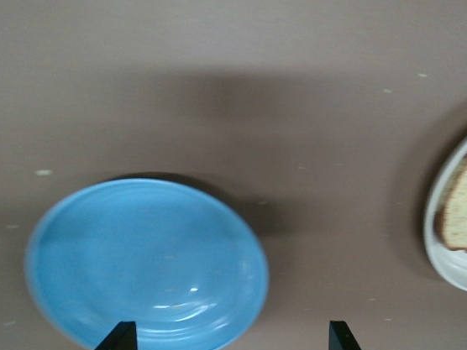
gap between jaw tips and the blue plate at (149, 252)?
15.6 cm
